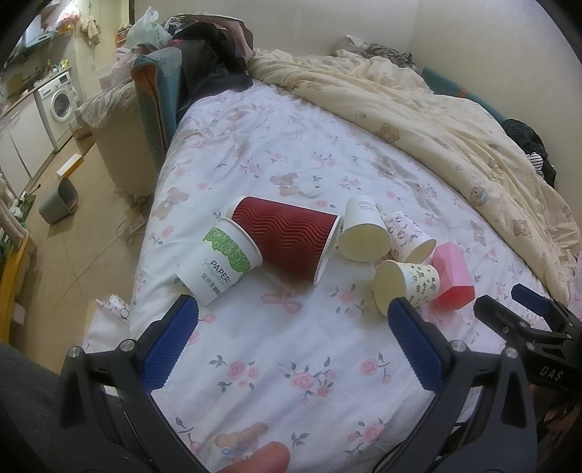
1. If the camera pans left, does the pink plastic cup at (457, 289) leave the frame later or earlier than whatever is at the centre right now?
earlier
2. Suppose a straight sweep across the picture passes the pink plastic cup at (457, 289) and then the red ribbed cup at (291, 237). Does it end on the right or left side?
left
